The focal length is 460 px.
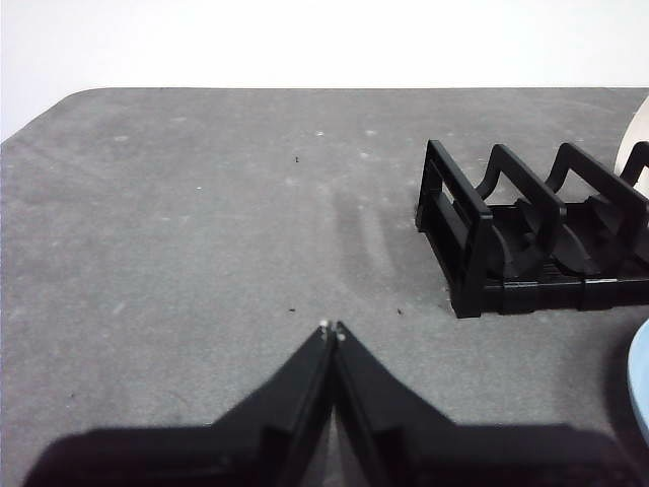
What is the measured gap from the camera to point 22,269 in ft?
1.114

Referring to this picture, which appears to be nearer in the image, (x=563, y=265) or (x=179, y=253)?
(x=563, y=265)

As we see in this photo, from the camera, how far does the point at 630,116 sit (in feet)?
2.212

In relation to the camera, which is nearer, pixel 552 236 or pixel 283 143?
pixel 552 236

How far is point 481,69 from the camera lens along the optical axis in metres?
0.778

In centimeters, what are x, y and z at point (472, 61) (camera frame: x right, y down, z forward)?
(23.3, -30.4, 76.9)

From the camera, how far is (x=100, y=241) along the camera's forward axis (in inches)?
14.60

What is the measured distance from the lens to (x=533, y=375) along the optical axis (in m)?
0.269

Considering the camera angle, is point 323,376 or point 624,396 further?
point 624,396

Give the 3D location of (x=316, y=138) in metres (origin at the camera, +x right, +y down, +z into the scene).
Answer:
(-0.019, -0.132, 0.574)

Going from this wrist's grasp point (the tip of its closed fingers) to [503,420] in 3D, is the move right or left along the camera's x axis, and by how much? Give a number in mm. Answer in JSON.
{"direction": "right", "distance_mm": 91}

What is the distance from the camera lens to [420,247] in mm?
378

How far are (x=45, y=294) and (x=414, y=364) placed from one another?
0.826 feet

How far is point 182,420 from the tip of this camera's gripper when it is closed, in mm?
146

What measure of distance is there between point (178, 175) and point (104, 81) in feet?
1.258

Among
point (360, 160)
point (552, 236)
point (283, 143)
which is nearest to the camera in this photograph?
point (552, 236)

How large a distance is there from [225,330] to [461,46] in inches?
25.94

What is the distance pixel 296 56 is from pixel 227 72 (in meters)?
0.115

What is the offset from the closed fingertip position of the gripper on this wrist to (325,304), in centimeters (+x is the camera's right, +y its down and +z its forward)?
(-0.5, 1.5, 18.3)

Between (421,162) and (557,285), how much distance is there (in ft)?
0.813

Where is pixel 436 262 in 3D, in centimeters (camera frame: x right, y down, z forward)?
(8.2, 1.4, 36.1)

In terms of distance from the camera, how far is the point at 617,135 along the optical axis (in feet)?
1.993

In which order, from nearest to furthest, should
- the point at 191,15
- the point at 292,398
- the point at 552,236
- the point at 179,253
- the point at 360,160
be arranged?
the point at 292,398
the point at 552,236
the point at 179,253
the point at 360,160
the point at 191,15

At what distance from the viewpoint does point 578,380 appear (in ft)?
0.876

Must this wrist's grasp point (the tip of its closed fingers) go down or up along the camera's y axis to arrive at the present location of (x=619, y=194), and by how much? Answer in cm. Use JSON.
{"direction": "up", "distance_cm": 6.0}

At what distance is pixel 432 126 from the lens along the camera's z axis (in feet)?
2.038
